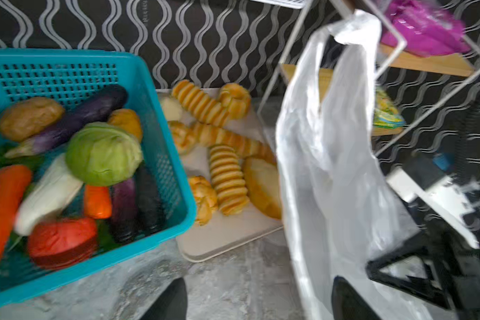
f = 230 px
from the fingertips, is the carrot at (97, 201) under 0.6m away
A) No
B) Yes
B
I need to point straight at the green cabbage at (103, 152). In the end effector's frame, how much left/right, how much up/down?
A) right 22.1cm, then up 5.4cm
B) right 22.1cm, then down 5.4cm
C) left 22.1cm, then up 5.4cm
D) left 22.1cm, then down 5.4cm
D
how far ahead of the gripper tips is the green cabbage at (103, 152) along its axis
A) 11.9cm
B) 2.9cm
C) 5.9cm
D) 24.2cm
D
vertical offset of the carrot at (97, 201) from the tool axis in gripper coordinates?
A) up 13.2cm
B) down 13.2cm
B
